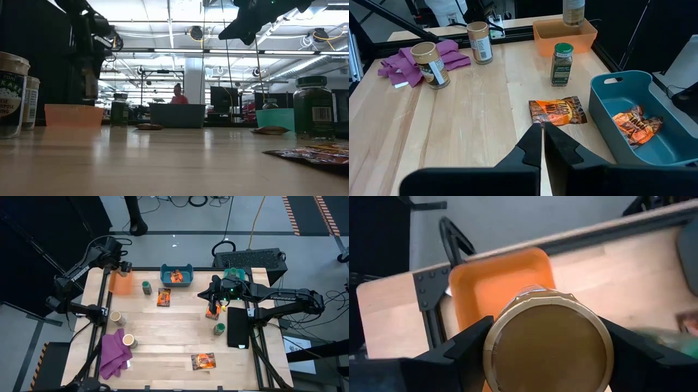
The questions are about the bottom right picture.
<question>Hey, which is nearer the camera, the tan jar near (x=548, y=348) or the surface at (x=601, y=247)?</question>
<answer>That would be the tan jar near (x=548, y=348).</answer>
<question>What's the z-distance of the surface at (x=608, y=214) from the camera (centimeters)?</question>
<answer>I'd say 112.6 centimeters.</answer>
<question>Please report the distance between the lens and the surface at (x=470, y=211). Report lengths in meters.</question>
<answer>Roughly 1.173 meters.</answer>
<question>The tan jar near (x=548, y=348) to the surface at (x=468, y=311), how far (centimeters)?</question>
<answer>Around 19.6 centimeters, point to point.</answer>
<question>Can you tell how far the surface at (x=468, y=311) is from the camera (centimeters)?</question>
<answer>Depth: 25.3 centimeters.</answer>
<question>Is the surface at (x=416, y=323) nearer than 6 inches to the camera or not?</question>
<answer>No</answer>
